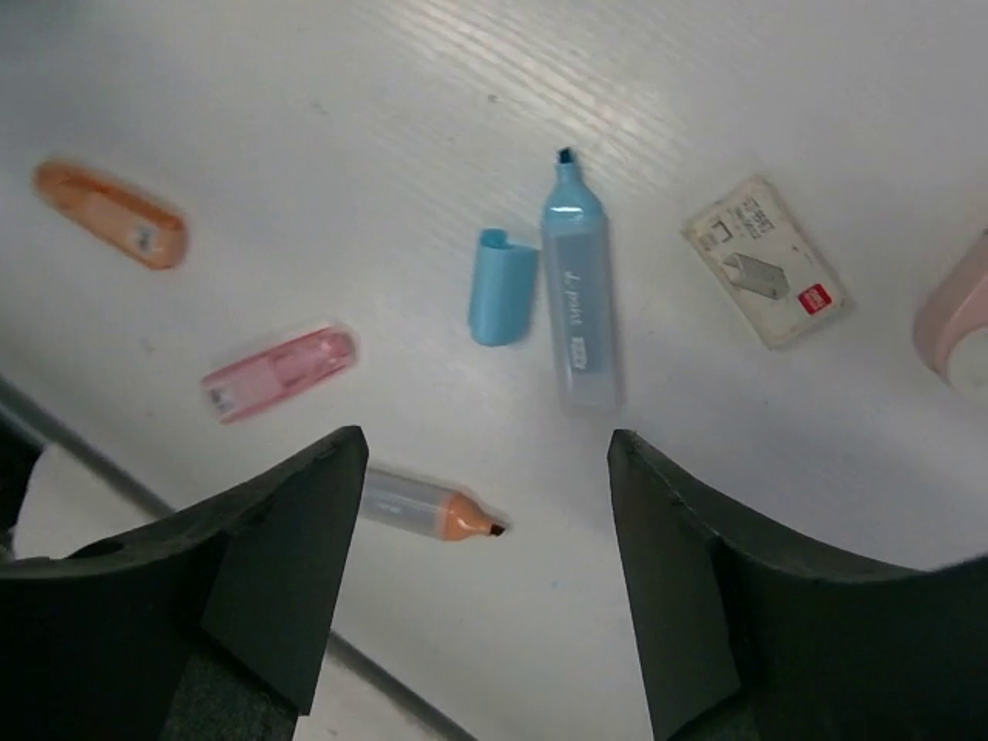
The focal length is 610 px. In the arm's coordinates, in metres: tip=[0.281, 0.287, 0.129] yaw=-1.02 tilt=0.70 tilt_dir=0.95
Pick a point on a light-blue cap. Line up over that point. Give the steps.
Light-blue cap: at (505, 266)
Going straight down, the gripper lands at: (570, 359)
Offset right in the image ~ -0.025 m
Offset up in the image ~ 0.036 m
Image right, in the arm's axes = (cos(yaw), sin(yaw)) = (cos(-1.02), sin(-1.02)) = (0.523, -0.852)
Image up, in the arm's axes = (-sin(yaw), cos(yaw)) = (0.852, 0.523)
Move = offset right * image right + offset up * image up = -0.025 * (0.523, -0.852) + 0.036 * (0.852, 0.523) = (0.018, 0.040) m
Goal = tip + move = (0.281, 0.287) + (0.018, 0.040) = (0.299, 0.327) m
Length of the move = sqrt(0.018**2 + 0.040**2) = 0.044 m
Lined up before moving (within 0.02 m)? 0.044 >= 0.02, so no
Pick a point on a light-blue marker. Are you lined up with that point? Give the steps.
Light-blue marker: at (575, 223)
Going straight down, the gripper lands at: (570, 359)
Offset right in the image ~ 0.001 m
Offset up in the image ~ 0.052 m
Image right, in the arm's axes = (cos(yaw), sin(yaw)) = (cos(-1.02), sin(-1.02)) = (0.523, -0.852)
Image up, in the arm's axes = (-sin(yaw), cos(yaw)) = (0.852, 0.523)
Move = offset right * image right + offset up * image up = 0.001 * (0.523, -0.852) + 0.052 * (0.852, 0.523) = (0.045, 0.026) m
Goal = tip + move = (0.281, 0.287) + (0.045, 0.026) = (0.326, 0.313) m
Length of the move = sqrt(0.045**2 + 0.026**2) = 0.052 m
Lined up (within 0.02 m)? 0.052 >= 0.02, so no
